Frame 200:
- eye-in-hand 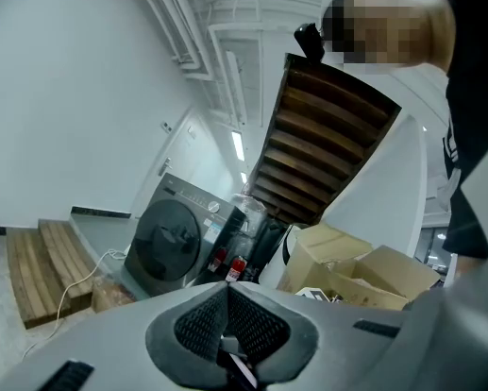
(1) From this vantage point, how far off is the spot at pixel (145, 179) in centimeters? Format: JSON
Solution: {"estimate_cm": 181}
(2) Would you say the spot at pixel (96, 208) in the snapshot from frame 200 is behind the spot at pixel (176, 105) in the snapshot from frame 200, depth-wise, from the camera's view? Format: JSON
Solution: {"estimate": false}
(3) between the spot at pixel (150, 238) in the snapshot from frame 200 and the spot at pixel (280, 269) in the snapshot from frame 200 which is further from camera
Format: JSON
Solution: {"estimate": "spot at pixel (280, 269) in the snapshot from frame 200"}
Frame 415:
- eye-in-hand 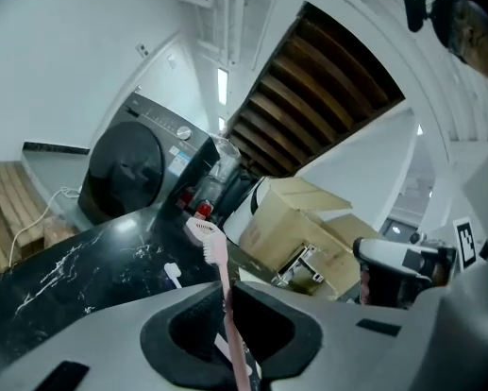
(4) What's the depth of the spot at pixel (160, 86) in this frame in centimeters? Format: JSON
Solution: {"estimate_cm": 173}
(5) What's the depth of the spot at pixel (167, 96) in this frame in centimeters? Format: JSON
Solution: {"estimate_cm": 203}
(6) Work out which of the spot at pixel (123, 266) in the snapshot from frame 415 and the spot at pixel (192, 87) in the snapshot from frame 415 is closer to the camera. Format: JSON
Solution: {"estimate": "spot at pixel (123, 266) in the snapshot from frame 415"}
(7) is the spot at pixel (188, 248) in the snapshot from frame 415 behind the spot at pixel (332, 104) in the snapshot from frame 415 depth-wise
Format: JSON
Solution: {"estimate": false}
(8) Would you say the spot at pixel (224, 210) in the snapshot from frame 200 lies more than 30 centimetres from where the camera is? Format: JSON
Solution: {"estimate": true}
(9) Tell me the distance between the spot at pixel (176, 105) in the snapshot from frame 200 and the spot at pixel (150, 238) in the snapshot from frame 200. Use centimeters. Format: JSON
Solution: {"estimate_cm": 196}
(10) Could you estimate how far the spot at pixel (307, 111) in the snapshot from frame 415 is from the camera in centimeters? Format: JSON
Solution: {"estimate_cm": 157}
